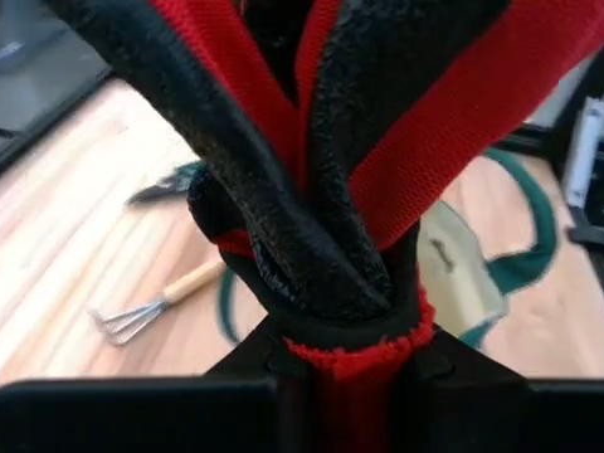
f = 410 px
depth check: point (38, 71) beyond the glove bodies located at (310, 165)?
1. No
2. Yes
2
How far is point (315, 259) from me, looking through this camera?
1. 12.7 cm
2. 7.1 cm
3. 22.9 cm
2
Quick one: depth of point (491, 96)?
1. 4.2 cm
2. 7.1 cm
2
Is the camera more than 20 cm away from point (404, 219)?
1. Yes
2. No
2
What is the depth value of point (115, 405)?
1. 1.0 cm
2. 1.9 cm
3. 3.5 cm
3
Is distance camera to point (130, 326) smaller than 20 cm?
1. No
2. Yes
1
